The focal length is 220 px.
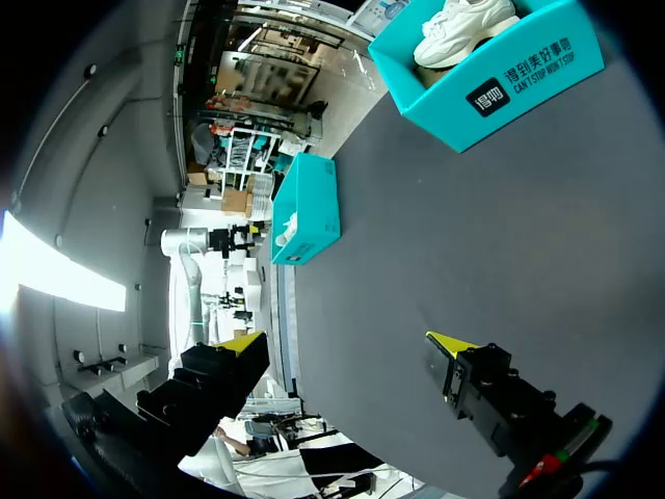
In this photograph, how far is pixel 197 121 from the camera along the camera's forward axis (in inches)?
89.68

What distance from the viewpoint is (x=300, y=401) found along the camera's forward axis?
186.6 centimetres

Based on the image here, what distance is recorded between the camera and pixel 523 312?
21.3cm

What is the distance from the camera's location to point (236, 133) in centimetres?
275.5

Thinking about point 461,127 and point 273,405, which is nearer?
point 461,127

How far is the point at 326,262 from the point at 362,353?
330mm

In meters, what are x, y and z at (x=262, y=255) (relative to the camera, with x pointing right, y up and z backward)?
(-0.840, 0.008, -2.057)

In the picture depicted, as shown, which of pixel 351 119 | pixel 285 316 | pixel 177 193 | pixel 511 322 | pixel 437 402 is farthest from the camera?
pixel 177 193

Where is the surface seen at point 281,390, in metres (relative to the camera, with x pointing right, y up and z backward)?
(-0.824, -1.680, -2.272)

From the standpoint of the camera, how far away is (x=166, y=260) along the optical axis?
142.85 inches

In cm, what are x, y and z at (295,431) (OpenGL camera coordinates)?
(-106.7, -365.5, -335.9)

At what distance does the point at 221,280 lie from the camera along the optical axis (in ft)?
13.322

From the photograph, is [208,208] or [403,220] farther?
[208,208]

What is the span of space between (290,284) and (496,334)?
1.000m

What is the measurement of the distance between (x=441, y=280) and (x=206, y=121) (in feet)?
12.167

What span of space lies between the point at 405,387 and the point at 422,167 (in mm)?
444

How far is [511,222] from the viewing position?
0.237 m

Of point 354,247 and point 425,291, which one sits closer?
point 425,291

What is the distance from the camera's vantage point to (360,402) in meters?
0.507

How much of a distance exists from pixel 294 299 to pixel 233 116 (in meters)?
3.047

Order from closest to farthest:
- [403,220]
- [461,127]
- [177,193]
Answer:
[461,127] → [403,220] → [177,193]

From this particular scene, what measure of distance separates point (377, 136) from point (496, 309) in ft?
1.619

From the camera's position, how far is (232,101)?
7.808 feet
